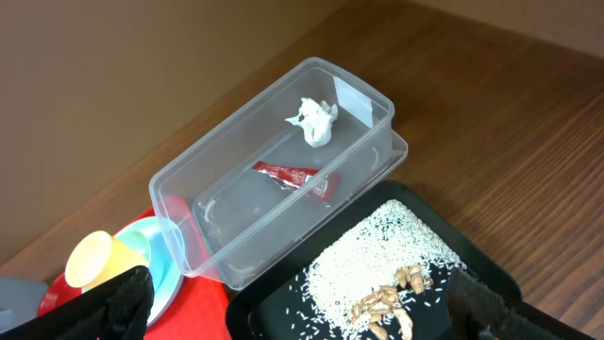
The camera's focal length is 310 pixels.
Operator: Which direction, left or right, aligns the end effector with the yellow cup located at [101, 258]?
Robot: left
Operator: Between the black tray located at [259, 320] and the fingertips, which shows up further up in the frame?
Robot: the fingertips
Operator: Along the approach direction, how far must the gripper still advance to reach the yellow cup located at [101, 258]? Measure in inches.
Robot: 9.5
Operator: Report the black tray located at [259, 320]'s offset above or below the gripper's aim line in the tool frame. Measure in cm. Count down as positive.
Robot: 25.7
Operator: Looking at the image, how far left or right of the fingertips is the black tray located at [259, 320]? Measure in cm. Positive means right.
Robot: -5.1
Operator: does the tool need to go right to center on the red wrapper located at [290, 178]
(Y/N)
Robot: N
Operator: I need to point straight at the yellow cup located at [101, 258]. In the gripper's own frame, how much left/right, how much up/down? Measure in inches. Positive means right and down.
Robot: [-10.3, 7.9]
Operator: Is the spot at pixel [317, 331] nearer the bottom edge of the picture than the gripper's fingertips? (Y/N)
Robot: Y
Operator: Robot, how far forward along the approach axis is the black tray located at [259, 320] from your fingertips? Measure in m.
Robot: 0.194
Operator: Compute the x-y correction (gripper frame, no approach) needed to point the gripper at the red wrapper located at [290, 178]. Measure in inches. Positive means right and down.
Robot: [-0.6, 5.1]
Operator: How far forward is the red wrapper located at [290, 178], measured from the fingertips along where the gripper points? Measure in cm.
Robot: 33.8
